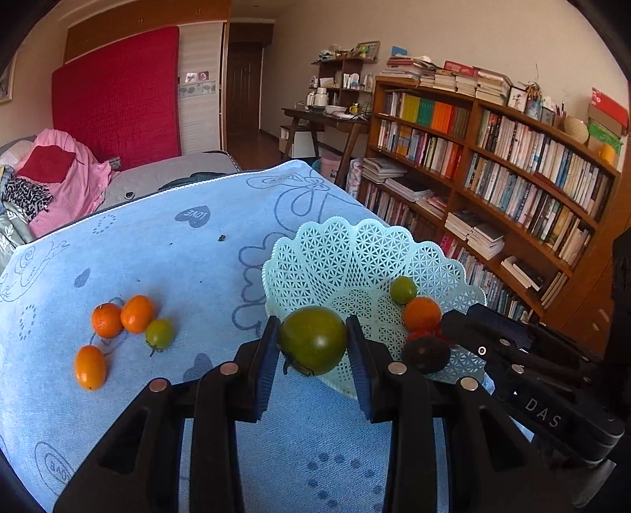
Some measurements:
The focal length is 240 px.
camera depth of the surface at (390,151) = 154 cm
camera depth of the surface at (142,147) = 209 cm
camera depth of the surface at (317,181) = 50 cm
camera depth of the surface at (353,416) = 16 cm
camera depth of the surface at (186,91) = 224 cm
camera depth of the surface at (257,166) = 279 cm
